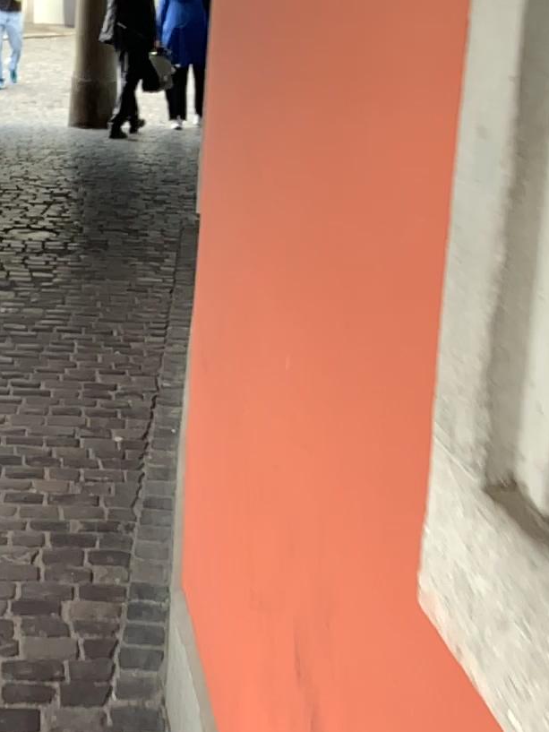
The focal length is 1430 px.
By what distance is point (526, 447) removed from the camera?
999 millimetres

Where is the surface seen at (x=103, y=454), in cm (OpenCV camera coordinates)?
(-46, 24, 383)

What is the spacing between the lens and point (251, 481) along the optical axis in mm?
1849

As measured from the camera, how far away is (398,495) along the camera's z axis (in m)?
1.25

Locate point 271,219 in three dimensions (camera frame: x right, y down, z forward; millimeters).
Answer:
(-4, -181, 1775)

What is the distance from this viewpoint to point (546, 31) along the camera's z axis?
0.98 meters

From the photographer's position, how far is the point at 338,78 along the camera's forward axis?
4.94ft

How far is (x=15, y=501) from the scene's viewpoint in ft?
11.3

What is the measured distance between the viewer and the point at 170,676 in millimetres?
2557

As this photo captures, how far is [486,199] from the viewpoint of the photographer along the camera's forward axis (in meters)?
1.05

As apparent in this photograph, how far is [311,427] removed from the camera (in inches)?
61.6

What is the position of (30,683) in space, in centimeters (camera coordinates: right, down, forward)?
(-45, 58, 258)
